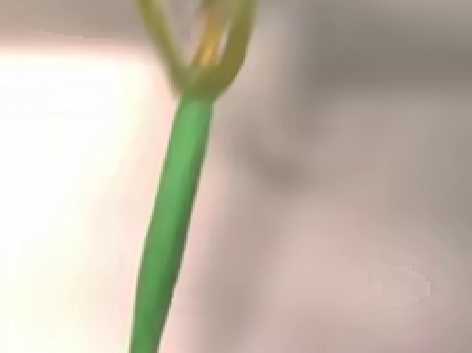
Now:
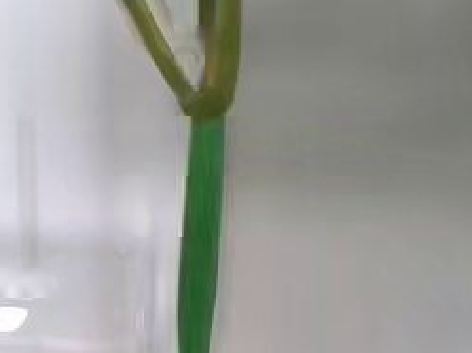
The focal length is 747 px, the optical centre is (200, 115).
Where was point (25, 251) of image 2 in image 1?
out of view
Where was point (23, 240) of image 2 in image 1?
out of view
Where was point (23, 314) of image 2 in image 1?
out of view
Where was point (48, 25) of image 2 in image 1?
out of view
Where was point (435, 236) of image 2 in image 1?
out of view
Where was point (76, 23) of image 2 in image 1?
out of view
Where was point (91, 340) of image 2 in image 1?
out of view
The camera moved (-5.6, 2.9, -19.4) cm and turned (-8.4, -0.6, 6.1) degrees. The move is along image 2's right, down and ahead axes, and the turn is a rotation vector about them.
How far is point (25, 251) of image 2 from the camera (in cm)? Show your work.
Same point in image 1: out of view, so can't triangulate
Estimated depth ≈ 32.1 cm
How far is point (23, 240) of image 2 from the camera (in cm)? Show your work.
Same point in image 1: out of view, so can't triangulate
Estimated depth ≈ 31.9 cm
